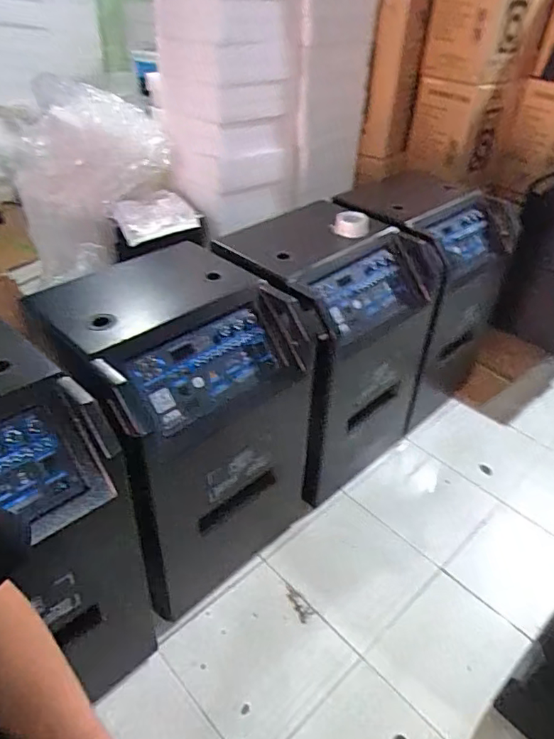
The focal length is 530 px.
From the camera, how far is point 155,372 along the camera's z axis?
45.66 inches

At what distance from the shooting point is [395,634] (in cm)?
150.0

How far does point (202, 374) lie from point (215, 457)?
219mm

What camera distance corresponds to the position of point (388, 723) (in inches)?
51.99

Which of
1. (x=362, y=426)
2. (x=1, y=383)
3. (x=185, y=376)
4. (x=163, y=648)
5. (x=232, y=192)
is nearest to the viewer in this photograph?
(x=1, y=383)

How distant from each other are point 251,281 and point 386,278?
50.2 centimetres

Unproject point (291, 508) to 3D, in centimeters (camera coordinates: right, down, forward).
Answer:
(4.7, 45.0, 170.8)

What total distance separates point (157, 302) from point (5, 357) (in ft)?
1.124

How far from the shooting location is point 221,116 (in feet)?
6.680

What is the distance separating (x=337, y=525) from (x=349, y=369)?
557 millimetres

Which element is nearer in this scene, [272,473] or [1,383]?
[1,383]

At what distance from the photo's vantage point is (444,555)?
5.577 feet

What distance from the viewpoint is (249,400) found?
1.296 m

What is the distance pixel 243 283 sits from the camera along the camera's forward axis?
1336 millimetres

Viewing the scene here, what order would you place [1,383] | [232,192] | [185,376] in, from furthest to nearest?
[232,192], [185,376], [1,383]

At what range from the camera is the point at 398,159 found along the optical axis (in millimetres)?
2534

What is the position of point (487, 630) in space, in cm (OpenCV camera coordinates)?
(60.0, 74.4, 150.1)

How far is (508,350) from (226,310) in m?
1.719

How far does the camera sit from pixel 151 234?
7.060 feet

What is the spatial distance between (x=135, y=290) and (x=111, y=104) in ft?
3.872

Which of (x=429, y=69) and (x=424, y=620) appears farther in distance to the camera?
(x=429, y=69)

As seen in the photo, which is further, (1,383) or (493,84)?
(493,84)

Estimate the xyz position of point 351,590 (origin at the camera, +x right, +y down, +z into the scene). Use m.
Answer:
(0.225, 0.670, 1.595)
